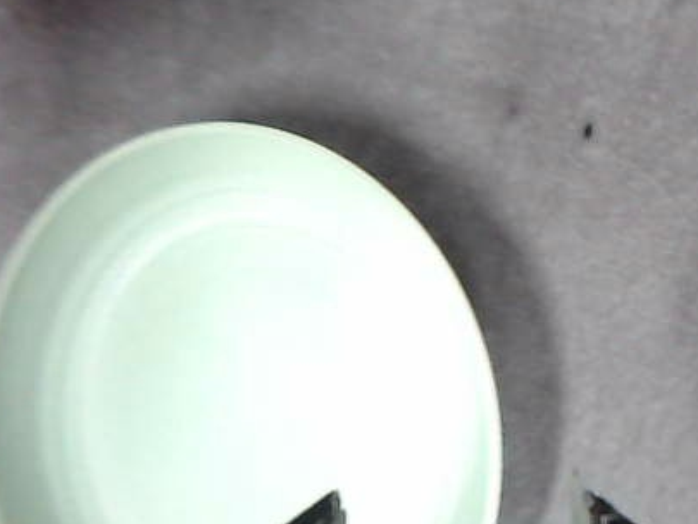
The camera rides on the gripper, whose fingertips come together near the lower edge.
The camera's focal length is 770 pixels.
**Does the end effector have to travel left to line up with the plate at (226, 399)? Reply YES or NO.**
YES

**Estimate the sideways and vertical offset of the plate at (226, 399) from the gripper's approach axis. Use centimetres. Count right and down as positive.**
[-8.3, 4.0]

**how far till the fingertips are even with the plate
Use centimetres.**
13.7

